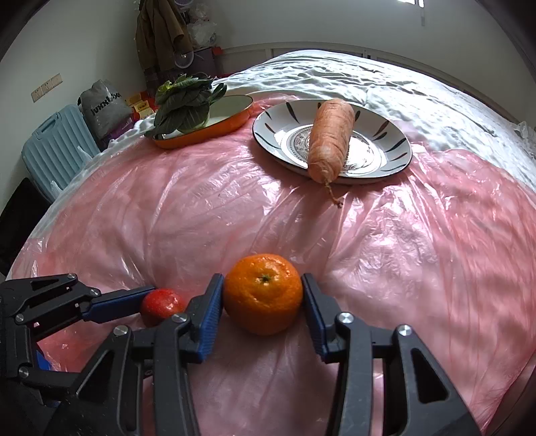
deeper of the apple and the plate: The plate
the orange breadth: 41 mm
Euclidean distance the plate @ x=395, y=151 to the apple @ x=162, y=305: 270 mm
